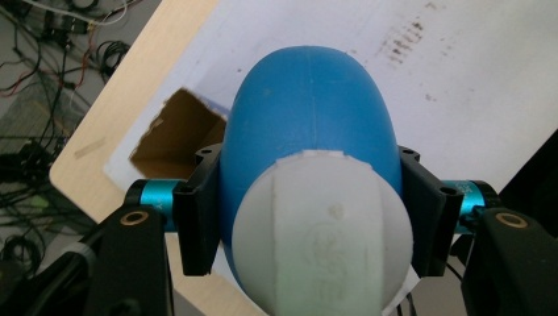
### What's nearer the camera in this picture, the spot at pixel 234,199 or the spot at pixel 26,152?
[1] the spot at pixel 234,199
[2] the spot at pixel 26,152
1

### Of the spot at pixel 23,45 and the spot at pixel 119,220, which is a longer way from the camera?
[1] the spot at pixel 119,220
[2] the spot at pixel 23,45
2

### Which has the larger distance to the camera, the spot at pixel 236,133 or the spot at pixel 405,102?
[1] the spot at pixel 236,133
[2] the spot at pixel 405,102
2

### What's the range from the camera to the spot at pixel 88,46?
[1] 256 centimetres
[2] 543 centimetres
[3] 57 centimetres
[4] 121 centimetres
4

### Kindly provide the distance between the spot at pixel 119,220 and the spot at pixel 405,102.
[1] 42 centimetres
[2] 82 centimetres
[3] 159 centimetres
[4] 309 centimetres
1

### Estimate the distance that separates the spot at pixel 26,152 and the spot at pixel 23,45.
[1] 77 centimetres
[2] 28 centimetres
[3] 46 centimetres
3

